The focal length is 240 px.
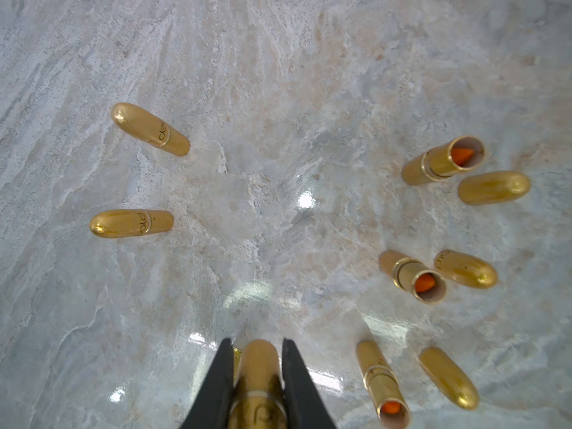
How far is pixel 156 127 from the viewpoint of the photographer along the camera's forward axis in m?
0.157

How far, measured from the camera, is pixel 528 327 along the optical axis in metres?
0.181

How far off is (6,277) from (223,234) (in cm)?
24.7

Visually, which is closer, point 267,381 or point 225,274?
point 267,381

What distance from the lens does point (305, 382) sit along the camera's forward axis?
7.1 cm

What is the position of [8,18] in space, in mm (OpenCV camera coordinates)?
(-296, -196, 225)

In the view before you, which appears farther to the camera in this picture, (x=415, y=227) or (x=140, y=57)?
(x=140, y=57)

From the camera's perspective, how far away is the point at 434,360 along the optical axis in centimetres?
17.4

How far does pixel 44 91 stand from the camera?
8.65 inches

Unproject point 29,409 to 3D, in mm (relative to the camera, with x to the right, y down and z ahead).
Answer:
(-264, 188, 219)

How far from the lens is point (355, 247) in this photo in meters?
0.191

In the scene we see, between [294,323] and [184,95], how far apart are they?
0.204 m

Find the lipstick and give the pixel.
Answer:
(260,366)

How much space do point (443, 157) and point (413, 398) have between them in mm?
163

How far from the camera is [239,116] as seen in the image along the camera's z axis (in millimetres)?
201

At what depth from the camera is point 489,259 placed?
183 mm

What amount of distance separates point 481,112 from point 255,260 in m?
0.192

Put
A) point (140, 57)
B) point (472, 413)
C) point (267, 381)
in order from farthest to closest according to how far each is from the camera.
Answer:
point (140, 57) > point (472, 413) > point (267, 381)
